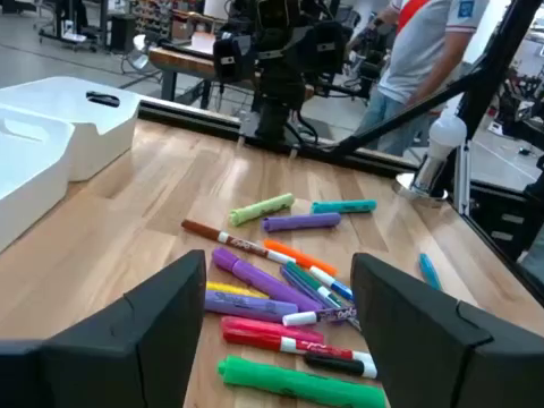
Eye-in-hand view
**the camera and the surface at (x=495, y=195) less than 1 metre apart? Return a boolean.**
True

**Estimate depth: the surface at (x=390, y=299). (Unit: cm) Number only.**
8.5

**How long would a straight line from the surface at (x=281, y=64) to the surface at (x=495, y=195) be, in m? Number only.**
0.532

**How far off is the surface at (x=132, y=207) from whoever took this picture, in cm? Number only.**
43.2

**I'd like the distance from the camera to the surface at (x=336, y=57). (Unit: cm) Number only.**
53.2

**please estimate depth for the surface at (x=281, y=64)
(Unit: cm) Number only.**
57.9

